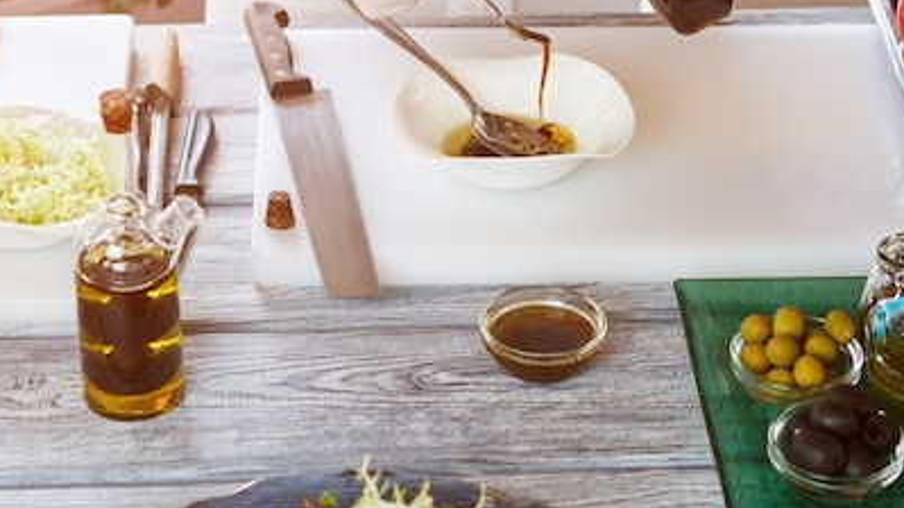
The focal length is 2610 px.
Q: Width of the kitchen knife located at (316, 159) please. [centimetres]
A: 4.1 centimetres
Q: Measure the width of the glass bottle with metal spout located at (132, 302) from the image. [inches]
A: 2.7 inches
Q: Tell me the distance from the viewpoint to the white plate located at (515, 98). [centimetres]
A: 202.2 centimetres
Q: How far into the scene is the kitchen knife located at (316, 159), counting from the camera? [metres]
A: 1.966 metres
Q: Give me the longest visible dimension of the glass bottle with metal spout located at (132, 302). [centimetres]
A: 19.6 centimetres
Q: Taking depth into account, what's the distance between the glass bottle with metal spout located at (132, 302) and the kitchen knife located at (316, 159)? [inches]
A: 11.7 inches
